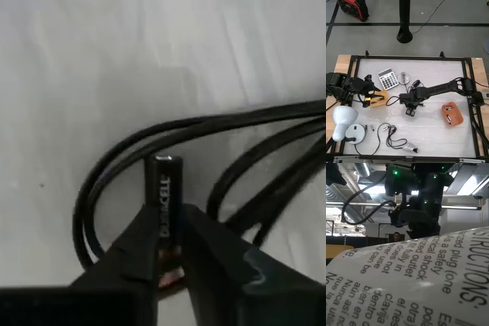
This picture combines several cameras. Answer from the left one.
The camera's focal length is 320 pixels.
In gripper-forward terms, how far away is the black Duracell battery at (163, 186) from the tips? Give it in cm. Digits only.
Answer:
1.1
